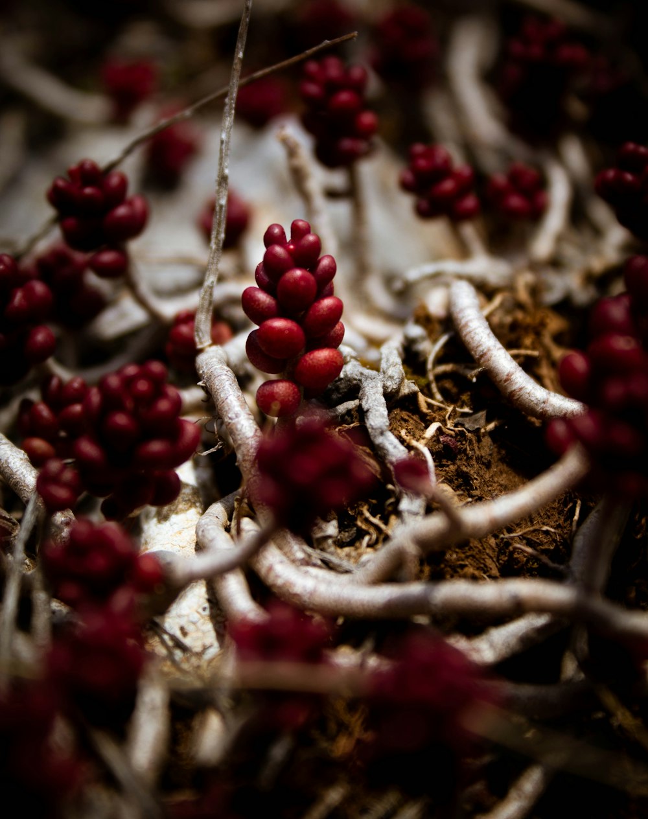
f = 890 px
how long is the thing, the cluster of red berries at [294, 319]
In metres, please.
0.023 m

Teleop here, how wide is the white root at [502, 359] so I can set the jaws, in metres?
0.004 m

Width across the cluster of red berries at [294, 319], please. In metres, please.
0.011 m

